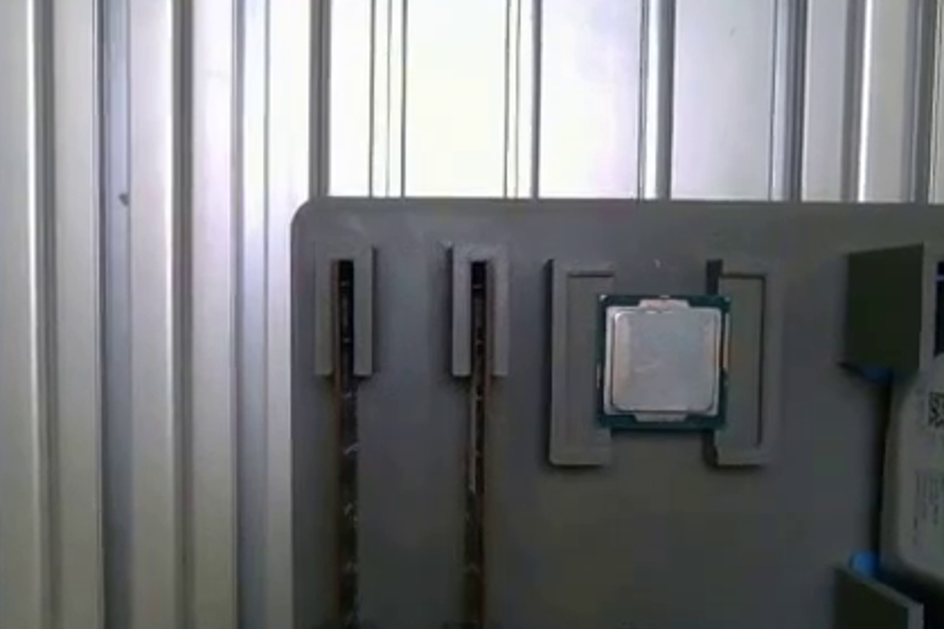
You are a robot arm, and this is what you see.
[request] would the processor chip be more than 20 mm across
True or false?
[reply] true
